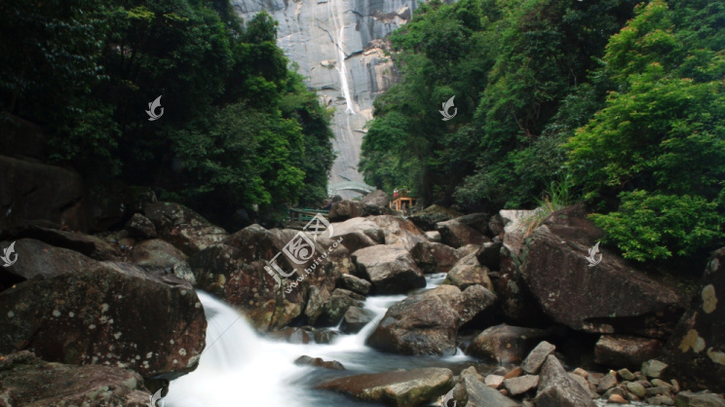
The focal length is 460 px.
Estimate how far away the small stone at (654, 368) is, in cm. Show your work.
Edges: (641, 366), (668, 366)
Physical size ≈ 38.7 cm
Size in pixels = 668 - 641 = 27 px
Depth = focal length × physical size / size in pixels = 460 × 38.7 / 27 = 659.3 cm
